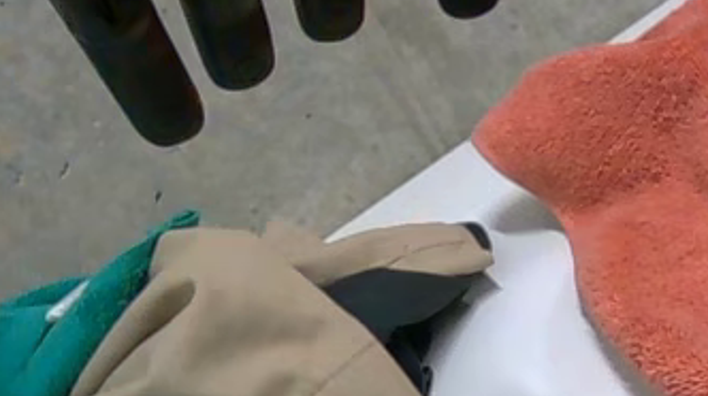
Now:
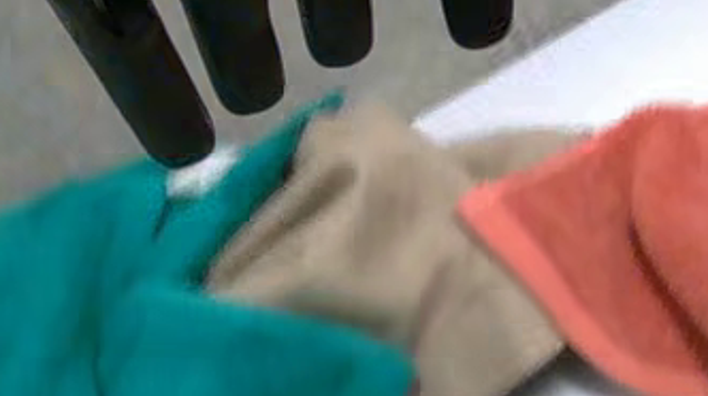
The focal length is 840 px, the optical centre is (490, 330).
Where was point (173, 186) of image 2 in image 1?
[52, 311]
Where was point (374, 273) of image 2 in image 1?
[214, 377]
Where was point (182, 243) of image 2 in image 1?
[43, 364]
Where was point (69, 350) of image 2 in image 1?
out of view
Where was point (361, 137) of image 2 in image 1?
[208, 248]
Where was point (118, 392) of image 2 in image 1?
out of view
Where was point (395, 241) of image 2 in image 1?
[237, 344]
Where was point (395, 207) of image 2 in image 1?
[237, 311]
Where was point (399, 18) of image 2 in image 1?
[313, 139]
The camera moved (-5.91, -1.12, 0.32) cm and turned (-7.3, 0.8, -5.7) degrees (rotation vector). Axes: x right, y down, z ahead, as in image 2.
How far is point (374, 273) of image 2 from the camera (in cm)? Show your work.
In image 1: (214, 377)
Lens distortion: small
Without the rotation = (214, 377) rotated by (7.3, -0.8, 5.7) degrees = (202, 241)
Shift in x = 202 - 374 = -172 px
Pixels from centre = 202 - 490 = -288 px
Depth = (focal length * move right - pixels from centre * move ahead) / shift = (840 * (-5.91) - (-288) * 0.32) / (-172) = (-4964.4 - (-92.16)) / (-172) = -4872.24 / (-172) = 28.3 cm
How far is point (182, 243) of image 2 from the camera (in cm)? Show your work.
In image 1: (43, 364)
Lens distortion: small
Without the rotation = (43, 364) rotated by (7.3, -0.8, 5.7) degrees = (29, 211)
Shift in x = 29 - 182 = -153 px
Pixels from centre = 29 - 490 = -461 px
Depth = (focal length * move right - pixels from centre * move ahead) / shift = (840 * (-5.91) - (-461) * 0.32) / (-153) = (-4964.4 - (-147.52)) / (-153) = -4816.88 / (-153) = 31.5 cm
